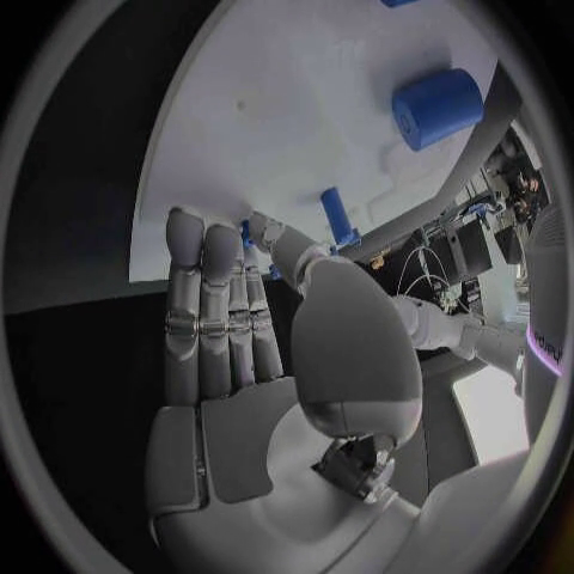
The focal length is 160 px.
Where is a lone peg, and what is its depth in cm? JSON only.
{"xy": [339, 215], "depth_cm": 11.9}
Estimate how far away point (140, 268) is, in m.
0.128
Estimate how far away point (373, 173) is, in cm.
13.2
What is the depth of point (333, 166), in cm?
10.9
